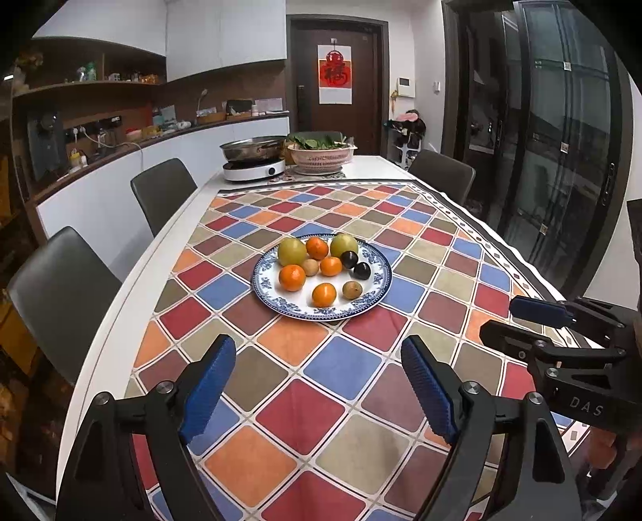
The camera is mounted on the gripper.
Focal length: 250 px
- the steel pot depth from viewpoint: 0.758m.
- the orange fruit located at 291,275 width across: 0.038m.
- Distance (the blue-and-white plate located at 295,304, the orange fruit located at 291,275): 0.042m.
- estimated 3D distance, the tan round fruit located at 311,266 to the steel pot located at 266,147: 0.591m.
